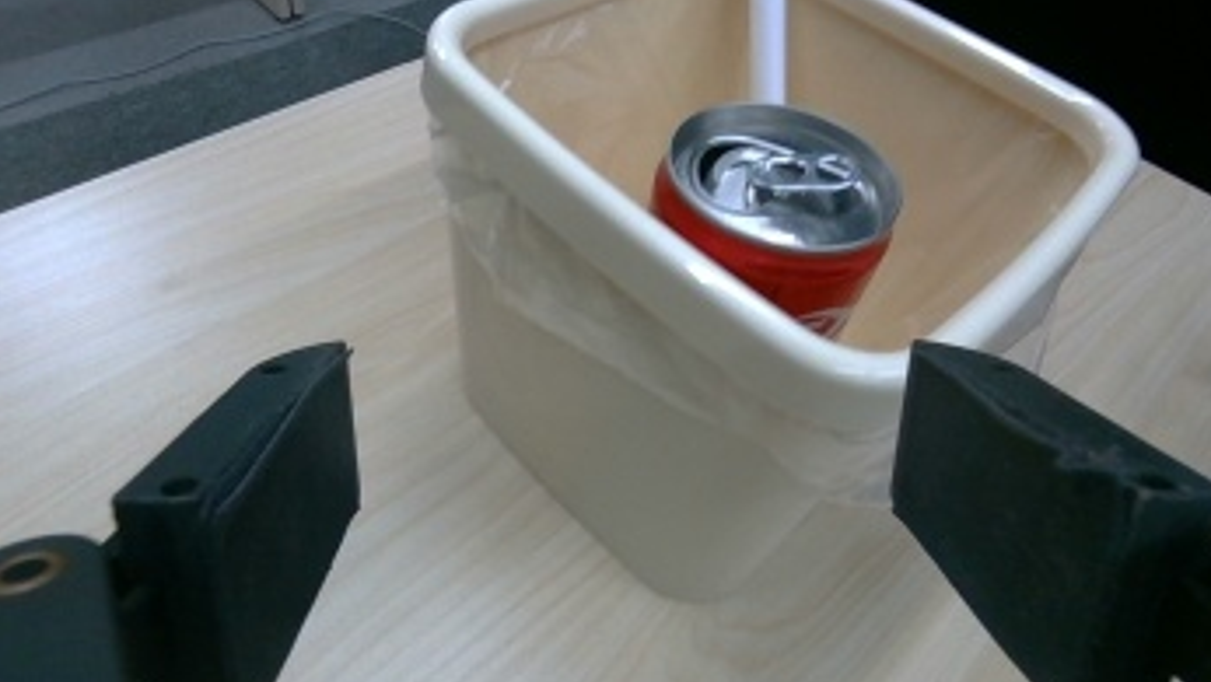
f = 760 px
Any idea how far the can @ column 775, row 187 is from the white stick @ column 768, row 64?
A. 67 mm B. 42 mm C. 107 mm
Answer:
C.
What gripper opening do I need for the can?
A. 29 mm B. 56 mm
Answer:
B.
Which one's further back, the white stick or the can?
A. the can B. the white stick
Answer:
B.
